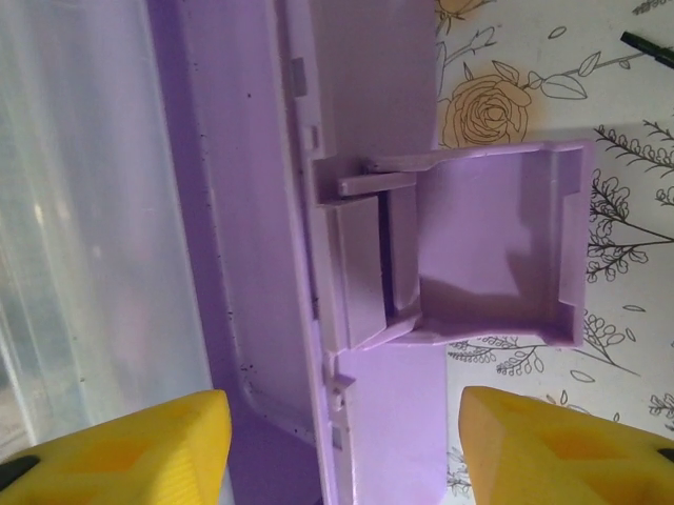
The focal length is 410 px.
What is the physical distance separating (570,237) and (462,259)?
0.095 ft

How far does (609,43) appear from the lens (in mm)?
102

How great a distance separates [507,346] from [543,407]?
0.064 meters

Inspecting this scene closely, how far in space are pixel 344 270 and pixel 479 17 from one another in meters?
0.089

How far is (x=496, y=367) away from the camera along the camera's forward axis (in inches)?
5.67

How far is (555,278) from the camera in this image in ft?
0.378

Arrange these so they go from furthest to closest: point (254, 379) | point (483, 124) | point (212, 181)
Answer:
point (254, 379) > point (212, 181) > point (483, 124)

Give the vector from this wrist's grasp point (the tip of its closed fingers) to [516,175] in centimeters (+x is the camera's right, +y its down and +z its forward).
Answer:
(4.8, -5.7, 2.0)

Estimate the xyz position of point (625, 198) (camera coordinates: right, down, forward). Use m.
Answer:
(0.075, -0.014, 0.108)

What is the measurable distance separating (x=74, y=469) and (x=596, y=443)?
83mm

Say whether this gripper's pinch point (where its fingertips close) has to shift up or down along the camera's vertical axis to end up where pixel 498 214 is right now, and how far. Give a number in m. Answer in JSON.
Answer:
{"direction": "up", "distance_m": 0.046}

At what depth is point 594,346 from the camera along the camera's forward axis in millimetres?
121

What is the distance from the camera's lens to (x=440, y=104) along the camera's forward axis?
5.26 inches

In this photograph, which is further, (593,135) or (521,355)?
(521,355)

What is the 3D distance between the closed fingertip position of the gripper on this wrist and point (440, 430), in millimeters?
85

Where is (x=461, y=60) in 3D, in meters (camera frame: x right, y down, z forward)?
(0.038, -0.059, 0.126)

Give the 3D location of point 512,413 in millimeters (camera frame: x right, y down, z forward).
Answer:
(32, 30, 76)

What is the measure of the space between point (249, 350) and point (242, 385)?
2.9cm

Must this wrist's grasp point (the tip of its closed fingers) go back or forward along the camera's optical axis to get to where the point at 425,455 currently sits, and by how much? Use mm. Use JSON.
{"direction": "forward", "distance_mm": 59}

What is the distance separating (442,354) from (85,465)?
0.122m

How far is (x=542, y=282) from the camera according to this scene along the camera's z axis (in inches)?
4.61

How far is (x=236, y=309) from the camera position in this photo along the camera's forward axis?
243 mm

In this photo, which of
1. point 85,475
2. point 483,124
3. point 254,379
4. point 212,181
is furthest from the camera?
point 254,379

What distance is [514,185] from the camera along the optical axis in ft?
0.375

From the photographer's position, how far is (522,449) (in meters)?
0.064

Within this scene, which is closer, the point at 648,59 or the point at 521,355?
the point at 648,59

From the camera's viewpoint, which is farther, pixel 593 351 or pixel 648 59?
pixel 593 351
